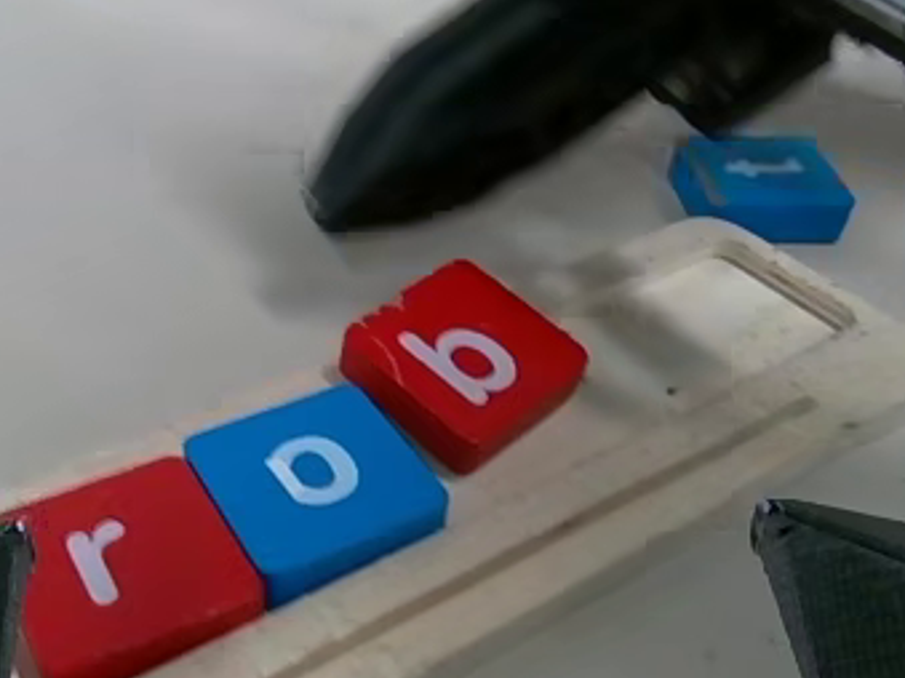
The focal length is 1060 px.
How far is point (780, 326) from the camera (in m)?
0.193
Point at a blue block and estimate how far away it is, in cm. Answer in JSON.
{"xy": [762, 182], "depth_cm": 21.6}
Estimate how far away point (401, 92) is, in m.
0.176
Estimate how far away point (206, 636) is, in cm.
13.8
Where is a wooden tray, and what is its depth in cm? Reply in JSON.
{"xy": [703, 420], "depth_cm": 17.4}
